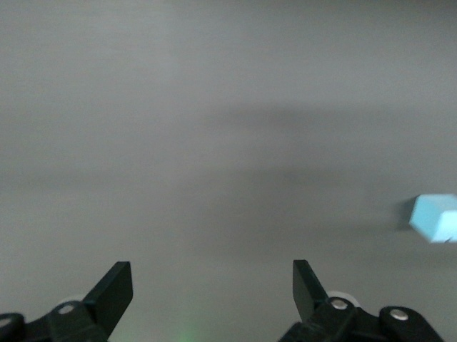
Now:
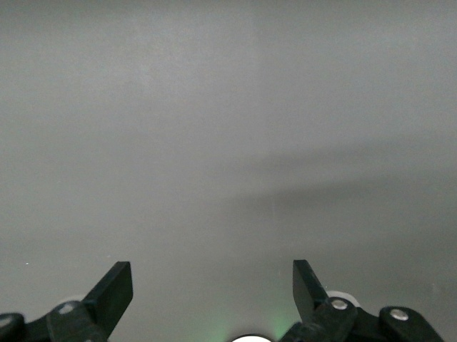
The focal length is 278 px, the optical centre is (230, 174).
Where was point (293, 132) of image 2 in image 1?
[206, 164]
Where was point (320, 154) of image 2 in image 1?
[236, 193]
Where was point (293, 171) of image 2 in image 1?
[203, 207]
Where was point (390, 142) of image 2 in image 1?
[318, 191]
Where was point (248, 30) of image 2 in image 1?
[159, 33]
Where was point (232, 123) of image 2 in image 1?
[133, 144]
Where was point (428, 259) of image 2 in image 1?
hidden
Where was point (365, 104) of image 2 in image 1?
[295, 145]
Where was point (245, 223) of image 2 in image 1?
[144, 254]
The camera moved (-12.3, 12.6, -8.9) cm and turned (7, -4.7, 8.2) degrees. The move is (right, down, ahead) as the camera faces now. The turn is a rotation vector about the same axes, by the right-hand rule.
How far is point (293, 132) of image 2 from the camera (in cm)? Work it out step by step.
Match in image 1: (206, 164)
Lens distortion: small
Without the rotation = (206, 164) rotated by (-7, 4.7, -8.2) degrees = (230, 200)
Parallax in y = 200 - 132 = 68 px
Pixels from centre = 200 - 174 = 26 px
Depth = (focal length × move down - pixels from centre × move ahead) / parallax = (278 × 12.6 - 26 × (-8.9)) / 68 = (3502.8 - (-231.4)) / 68 = 3734.2 / 68 = 54.9 cm
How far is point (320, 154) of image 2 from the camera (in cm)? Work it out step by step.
Match in image 1: (236, 193)
Lens distortion: small
Without the rotation = (236, 193) rotated by (-7, 4.7, -8.2) degrees = (264, 225)
Parallax in y = 225 - 154 = 71 px
Pixels from centre = 225 - 174 = 51 px
Depth = (focal length × move down - pixels from centre × move ahead) / parallax = (278 × 12.6 - 51 × (-8.9)) / 71 = (3502.8 - (-453.9)) / 71 = 3956.7 / 71 = 55.7 cm
